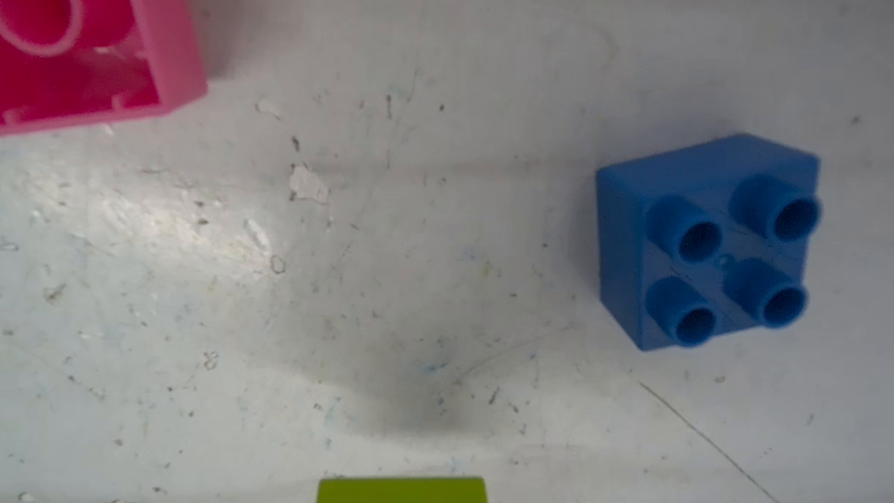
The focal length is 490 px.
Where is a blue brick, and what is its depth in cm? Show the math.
Location: (708, 214)
Opposite edges: (705, 143), (714, 336)
Size in pixels = √((714 - 705)² + (336 - 143)²) = 193 px
Real size ≈ 3.6 cm
Depth = focal length · real size / size in pixels = 490 · 3.6 / 193 = 9.1 cm
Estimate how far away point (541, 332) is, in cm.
11.8
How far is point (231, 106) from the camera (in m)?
0.09
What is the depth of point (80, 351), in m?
0.11
